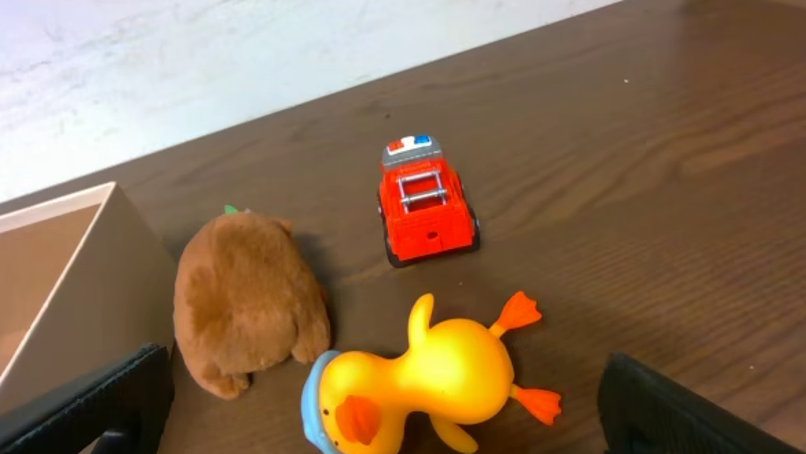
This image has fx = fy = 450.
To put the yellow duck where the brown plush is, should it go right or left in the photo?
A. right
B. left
B
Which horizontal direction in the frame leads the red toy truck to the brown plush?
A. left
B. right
A
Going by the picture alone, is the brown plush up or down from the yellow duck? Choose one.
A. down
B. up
B
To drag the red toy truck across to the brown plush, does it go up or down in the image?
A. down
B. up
A
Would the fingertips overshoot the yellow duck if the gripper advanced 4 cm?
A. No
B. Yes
A
